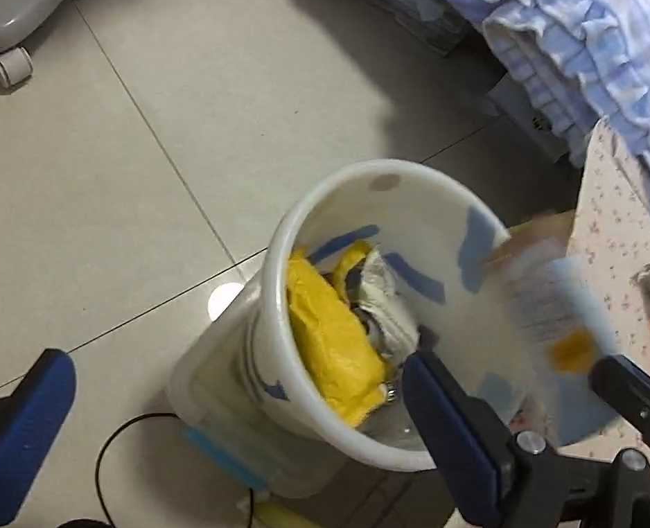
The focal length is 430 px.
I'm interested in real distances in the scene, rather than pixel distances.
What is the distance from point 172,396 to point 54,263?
24.4cm

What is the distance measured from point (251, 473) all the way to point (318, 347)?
0.167m

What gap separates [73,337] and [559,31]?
700mm

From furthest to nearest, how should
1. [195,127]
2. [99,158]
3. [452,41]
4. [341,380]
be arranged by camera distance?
[452,41]
[195,127]
[99,158]
[341,380]

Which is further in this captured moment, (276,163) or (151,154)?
(276,163)

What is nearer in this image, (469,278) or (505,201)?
(469,278)

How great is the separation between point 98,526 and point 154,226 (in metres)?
0.369

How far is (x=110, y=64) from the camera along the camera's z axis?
55.3 centimetres

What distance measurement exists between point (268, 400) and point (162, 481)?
0.210 m

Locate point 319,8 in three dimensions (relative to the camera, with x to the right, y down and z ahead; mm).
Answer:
(11, -533, 786)

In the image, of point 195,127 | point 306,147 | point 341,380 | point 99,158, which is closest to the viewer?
point 341,380

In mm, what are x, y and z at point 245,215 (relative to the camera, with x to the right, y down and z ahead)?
(-105, -65, 555)

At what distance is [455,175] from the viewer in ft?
2.447

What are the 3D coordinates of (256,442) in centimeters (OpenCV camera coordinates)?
(-5.4, 15.8, 35.0)

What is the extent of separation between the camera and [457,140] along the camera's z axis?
0.786 metres

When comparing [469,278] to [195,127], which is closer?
[469,278]

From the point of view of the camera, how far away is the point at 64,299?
42.6cm

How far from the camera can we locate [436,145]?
0.755 metres

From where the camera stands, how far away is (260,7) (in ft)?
2.373

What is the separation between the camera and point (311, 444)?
365 millimetres

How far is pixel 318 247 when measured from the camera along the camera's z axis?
340mm

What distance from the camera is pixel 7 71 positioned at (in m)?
0.439

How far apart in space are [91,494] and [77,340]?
0.181 meters
